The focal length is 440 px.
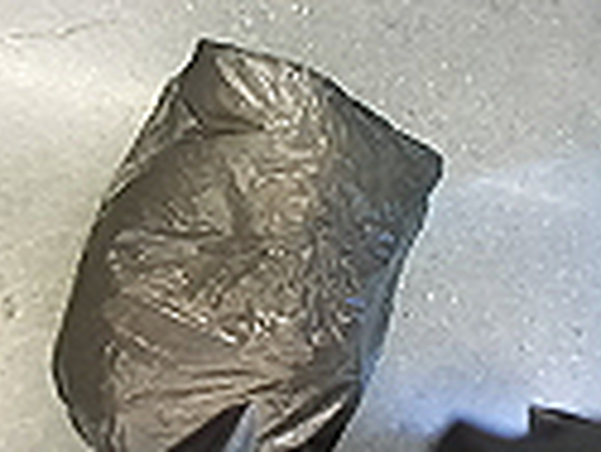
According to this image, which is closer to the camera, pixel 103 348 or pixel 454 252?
pixel 103 348

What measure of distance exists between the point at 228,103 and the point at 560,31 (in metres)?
0.897

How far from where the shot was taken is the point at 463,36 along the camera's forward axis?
0.731m

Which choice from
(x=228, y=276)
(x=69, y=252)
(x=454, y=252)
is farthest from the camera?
(x=454, y=252)

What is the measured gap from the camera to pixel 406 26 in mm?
668

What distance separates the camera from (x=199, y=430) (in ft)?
0.305

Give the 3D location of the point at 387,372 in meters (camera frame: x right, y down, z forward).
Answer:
(0.117, 0.198, 0.582)

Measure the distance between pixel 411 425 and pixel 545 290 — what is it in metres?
0.369

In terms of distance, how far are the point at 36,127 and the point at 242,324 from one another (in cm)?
33.3

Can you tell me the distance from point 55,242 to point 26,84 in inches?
6.45

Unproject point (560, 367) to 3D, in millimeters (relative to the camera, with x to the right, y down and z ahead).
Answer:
(462, 253, 757)

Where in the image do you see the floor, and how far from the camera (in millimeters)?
(550, 290), 767 millimeters

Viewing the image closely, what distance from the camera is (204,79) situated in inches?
10.55

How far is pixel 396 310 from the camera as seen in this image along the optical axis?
0.602 meters

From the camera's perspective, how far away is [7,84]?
44.5 cm

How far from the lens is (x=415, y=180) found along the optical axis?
1.113 ft

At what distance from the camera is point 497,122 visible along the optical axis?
74.9cm
